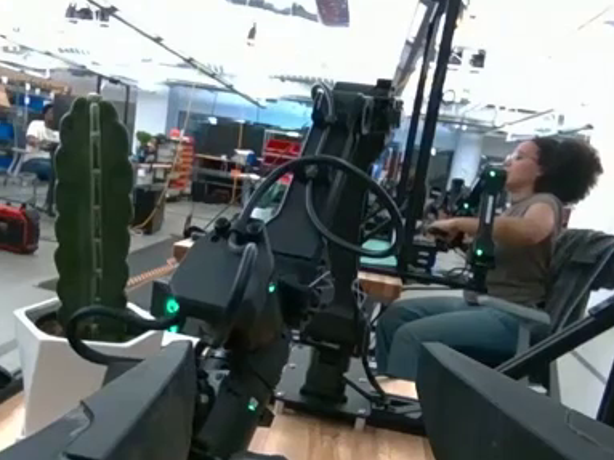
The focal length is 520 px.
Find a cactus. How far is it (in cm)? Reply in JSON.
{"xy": [93, 153], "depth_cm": 46.9}
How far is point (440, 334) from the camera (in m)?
1.520
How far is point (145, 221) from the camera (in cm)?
514.3
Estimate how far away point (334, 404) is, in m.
0.687
